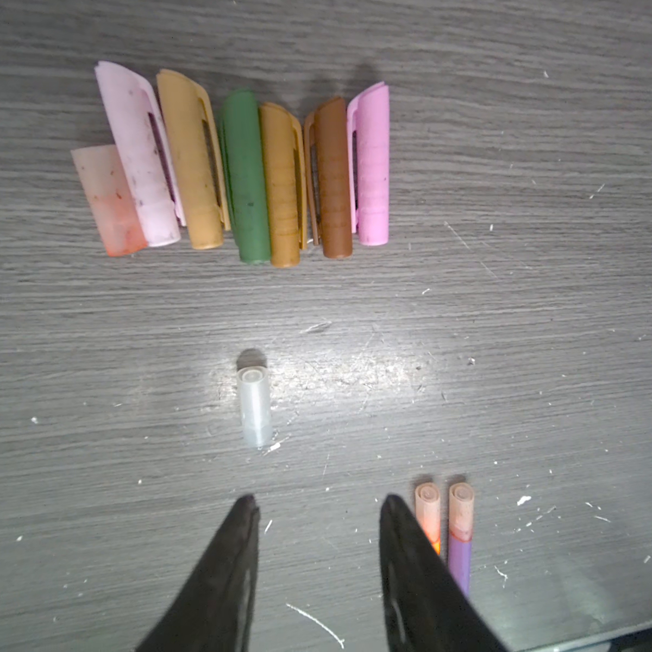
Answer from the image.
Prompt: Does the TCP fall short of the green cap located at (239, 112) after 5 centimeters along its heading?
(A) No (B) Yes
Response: (B)

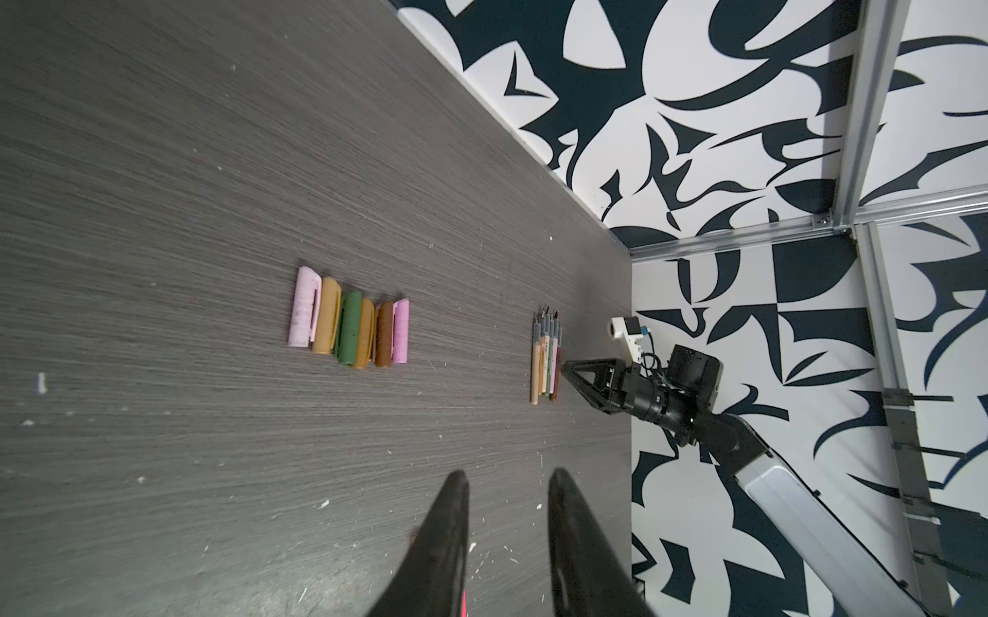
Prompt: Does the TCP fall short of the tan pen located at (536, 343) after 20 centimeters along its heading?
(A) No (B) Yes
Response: (B)

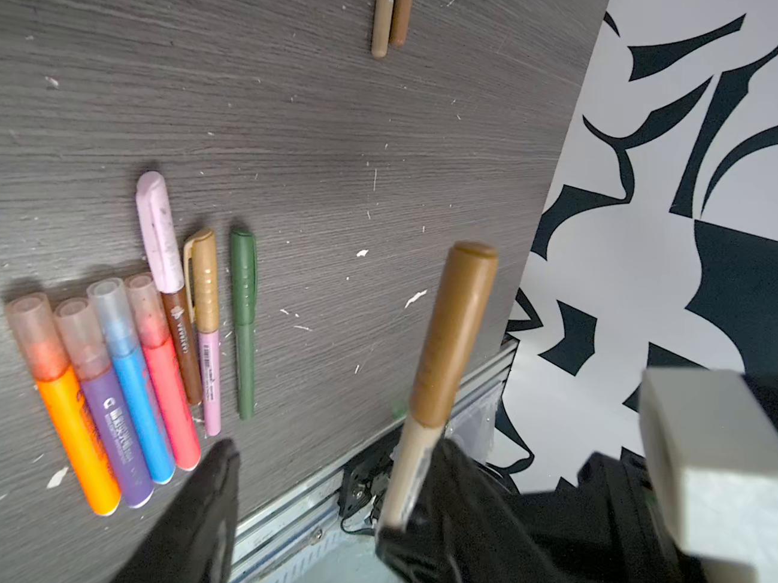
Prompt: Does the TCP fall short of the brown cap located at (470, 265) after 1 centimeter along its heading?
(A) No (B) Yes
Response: (B)

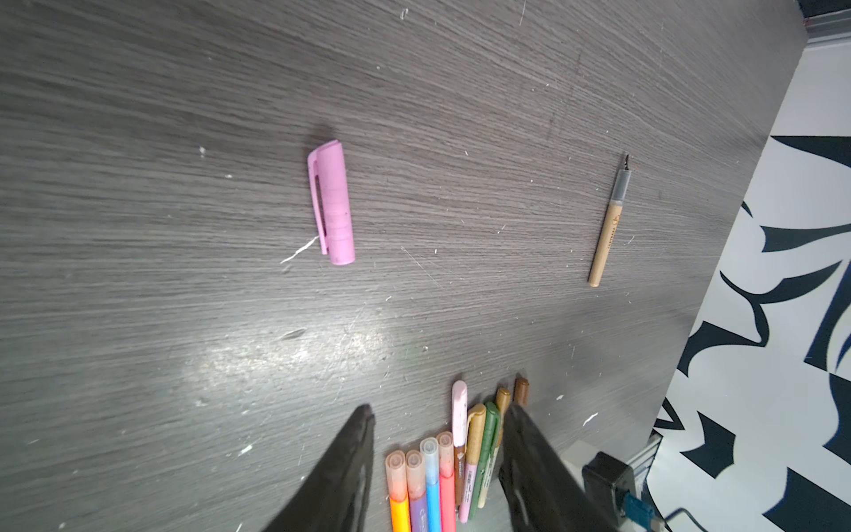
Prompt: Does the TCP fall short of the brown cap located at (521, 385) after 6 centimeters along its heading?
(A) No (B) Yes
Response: (B)

